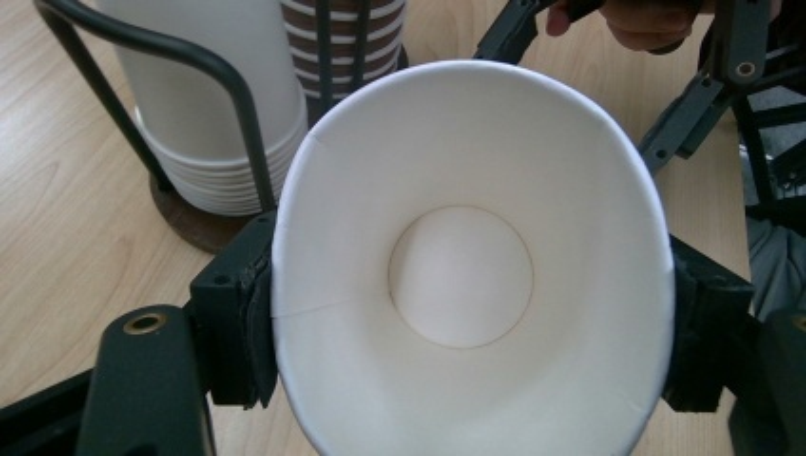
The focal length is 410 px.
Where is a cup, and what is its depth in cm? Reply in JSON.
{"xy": [466, 190], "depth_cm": 10.5}
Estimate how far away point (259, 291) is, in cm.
7.1
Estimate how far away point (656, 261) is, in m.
0.070
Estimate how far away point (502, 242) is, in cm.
11.4
